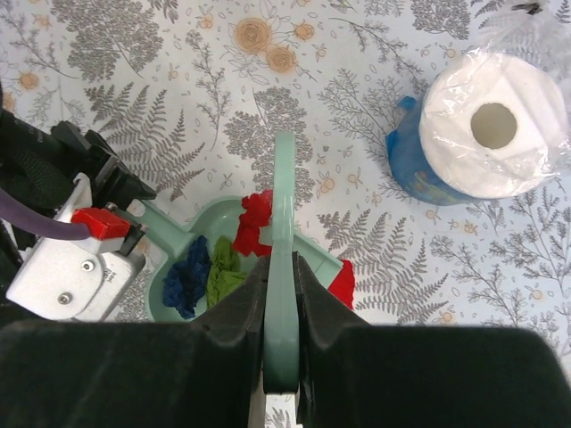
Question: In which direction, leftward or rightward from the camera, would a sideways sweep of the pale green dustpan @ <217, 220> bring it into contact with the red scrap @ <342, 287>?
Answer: rightward

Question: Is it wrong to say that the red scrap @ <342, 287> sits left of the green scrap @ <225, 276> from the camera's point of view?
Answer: yes

